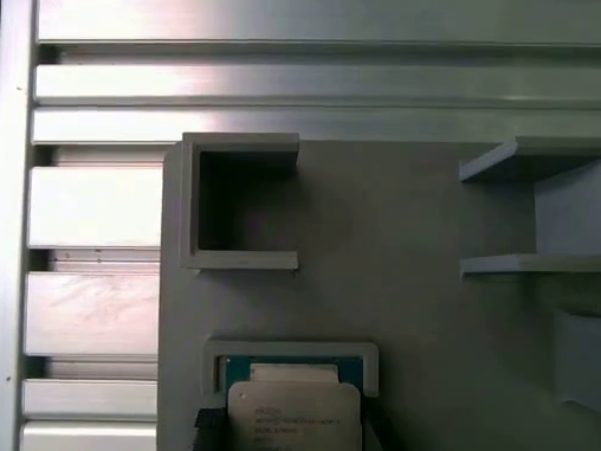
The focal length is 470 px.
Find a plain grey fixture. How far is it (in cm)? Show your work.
Pixel: (579, 180)
Opposite edges: (546, 138), (548, 271)
Size in pixels = √((548 - 546)² + (271 - 138)²) = 133 px
Real size ≈ 3.8 cm
Depth = focal length × real size / size in pixels = 470 × 3.8 / 133 = 13.4 cm
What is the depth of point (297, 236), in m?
0.168
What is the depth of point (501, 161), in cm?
14.1
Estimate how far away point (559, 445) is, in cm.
16.3
